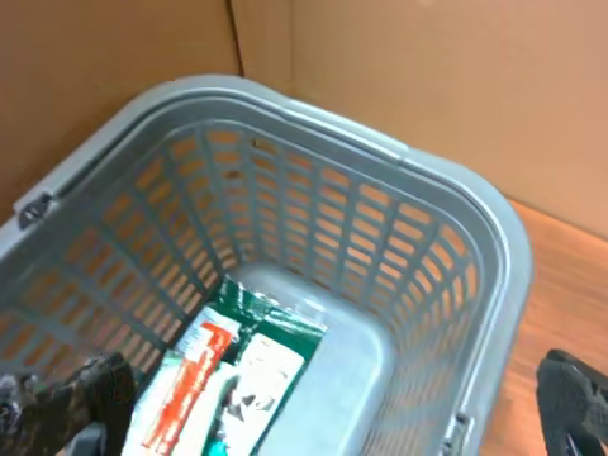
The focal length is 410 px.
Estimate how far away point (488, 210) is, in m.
0.27
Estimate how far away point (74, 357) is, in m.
0.33
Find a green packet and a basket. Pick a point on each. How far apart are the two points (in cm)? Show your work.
Green packet: at (270, 352), depth ~ 44.8 cm
Basket: at (231, 183), depth ~ 38.0 cm
Difference across the image ~ 17.9 cm
Depth difference = 44.8 - 38.0 = 6.8 cm
Distance = sqrt(difference across the image**2 + depth difference**2) = sqrt(17.9**2 + 6.8**2) = 19.1 cm
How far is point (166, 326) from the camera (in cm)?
42.5
